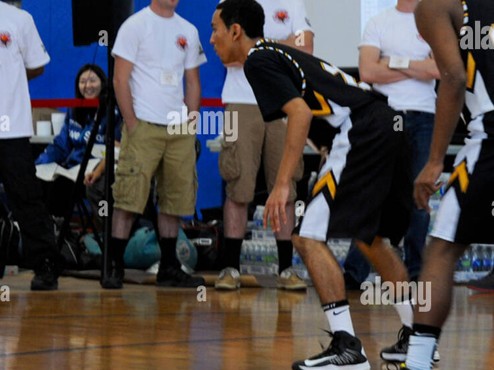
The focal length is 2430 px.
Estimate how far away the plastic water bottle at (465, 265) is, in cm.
1790.7
